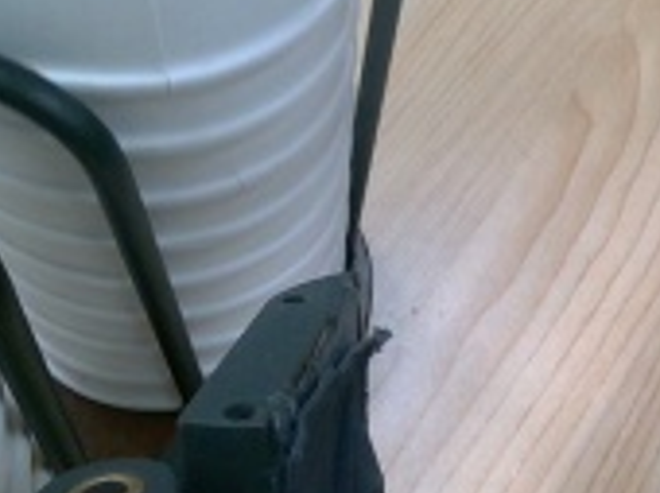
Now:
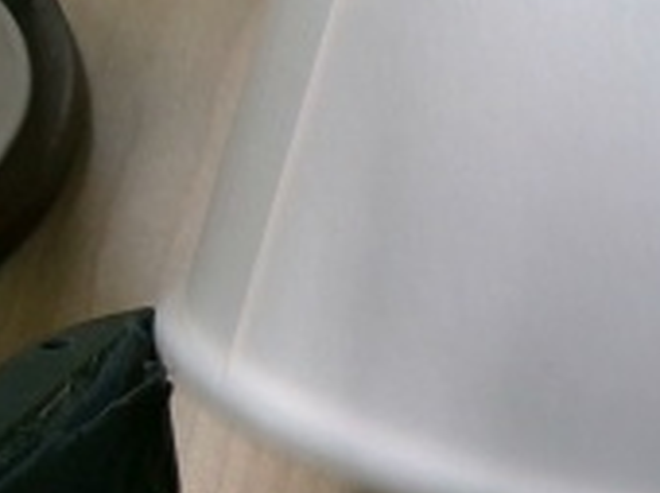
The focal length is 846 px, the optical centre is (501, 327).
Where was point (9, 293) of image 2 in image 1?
hidden
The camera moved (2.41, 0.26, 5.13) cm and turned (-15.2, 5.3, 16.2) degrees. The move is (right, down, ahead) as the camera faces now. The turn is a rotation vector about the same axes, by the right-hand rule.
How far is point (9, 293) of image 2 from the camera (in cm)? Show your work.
In image 1: hidden, so can't triangulate
Depth by eye ≈ 17.6 cm
